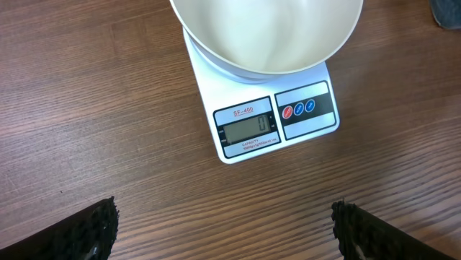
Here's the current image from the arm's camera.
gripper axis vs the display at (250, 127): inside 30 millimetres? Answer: no
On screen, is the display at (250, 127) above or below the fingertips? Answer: above
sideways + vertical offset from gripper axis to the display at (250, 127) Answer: right by 22 millimetres / down by 40 millimetres
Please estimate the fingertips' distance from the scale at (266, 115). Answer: 182 millimetres
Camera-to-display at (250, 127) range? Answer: 263 millimetres
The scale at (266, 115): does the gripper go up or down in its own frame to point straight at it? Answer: down
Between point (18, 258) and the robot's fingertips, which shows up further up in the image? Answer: the robot's fingertips
